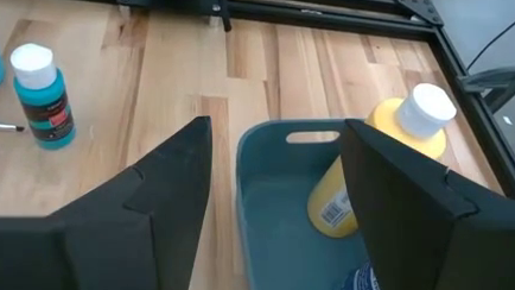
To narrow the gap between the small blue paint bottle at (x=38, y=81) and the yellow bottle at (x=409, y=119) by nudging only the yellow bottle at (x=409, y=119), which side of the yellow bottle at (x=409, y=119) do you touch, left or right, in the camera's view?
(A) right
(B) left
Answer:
A
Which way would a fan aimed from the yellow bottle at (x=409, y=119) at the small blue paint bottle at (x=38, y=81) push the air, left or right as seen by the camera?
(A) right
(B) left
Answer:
B
